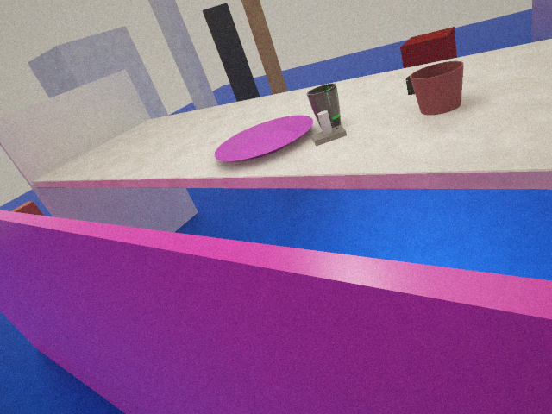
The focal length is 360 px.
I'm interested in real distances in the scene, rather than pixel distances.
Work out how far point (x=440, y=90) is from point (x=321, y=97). 9 in
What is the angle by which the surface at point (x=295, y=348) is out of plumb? 0 degrees
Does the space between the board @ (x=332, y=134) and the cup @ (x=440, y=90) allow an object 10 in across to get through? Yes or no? No
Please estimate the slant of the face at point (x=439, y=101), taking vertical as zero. 8 degrees
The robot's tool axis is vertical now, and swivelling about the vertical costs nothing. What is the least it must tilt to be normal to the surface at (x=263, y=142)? 0 degrees
